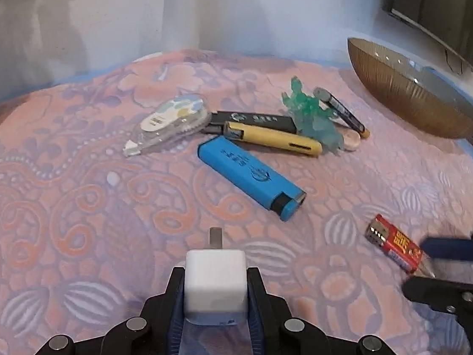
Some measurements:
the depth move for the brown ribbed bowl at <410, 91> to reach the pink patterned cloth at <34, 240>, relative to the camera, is closer
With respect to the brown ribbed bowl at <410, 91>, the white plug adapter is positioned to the left in the frame.
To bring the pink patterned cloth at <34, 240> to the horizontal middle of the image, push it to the right.
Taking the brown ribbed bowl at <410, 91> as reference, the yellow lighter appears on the left side in the photo.
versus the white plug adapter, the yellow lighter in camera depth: farther
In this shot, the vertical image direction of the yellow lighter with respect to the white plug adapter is up.
